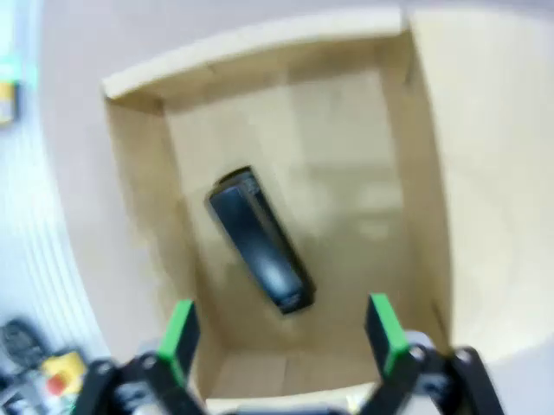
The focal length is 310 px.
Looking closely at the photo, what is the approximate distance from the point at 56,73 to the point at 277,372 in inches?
14.52

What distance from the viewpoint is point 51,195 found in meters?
0.44

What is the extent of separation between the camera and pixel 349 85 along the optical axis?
23.4 cm

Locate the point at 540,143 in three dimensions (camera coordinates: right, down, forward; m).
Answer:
(0.171, -0.046, 0.148)

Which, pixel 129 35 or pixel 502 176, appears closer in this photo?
pixel 502 176

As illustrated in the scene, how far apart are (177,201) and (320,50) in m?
0.15

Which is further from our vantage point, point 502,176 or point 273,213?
point 273,213

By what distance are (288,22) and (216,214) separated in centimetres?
13.3

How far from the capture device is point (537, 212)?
156mm

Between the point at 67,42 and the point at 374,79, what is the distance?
0.32 m

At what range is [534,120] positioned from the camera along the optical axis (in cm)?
14.6

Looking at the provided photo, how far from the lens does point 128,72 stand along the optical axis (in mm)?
164

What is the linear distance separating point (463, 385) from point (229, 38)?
0.19 m

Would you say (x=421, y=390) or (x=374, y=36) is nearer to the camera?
(x=421, y=390)

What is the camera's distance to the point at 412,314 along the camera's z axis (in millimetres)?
258

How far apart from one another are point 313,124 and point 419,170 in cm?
9.2

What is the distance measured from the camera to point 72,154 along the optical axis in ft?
0.90

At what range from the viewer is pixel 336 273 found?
0.868ft

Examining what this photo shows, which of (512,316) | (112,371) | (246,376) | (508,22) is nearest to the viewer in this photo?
(112,371)

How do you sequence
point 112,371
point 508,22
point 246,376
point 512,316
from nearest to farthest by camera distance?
point 112,371 < point 508,22 < point 512,316 < point 246,376

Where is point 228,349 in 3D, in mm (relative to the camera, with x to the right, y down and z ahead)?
(-46, 125, 270)

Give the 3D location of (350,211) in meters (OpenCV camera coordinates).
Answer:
(0.060, -0.002, 0.254)

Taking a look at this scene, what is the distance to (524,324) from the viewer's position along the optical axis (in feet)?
0.56
